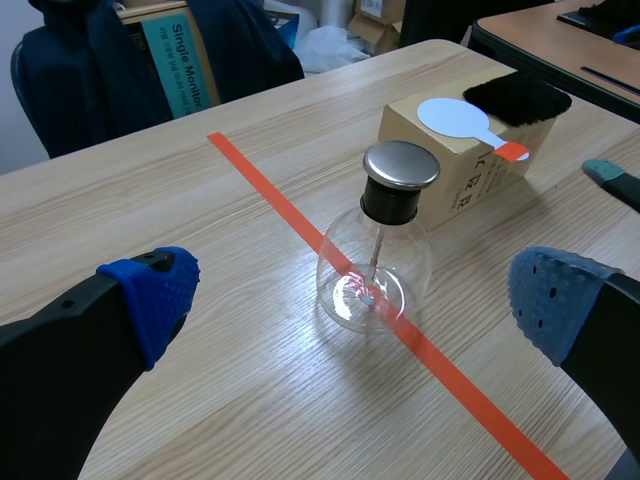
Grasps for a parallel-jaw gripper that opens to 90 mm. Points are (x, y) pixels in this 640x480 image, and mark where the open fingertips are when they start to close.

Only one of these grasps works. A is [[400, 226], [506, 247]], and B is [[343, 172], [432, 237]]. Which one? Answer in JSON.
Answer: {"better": "B", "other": "finger_hits_object"}

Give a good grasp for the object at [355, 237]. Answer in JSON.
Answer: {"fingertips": [[341, 182], [440, 225]]}

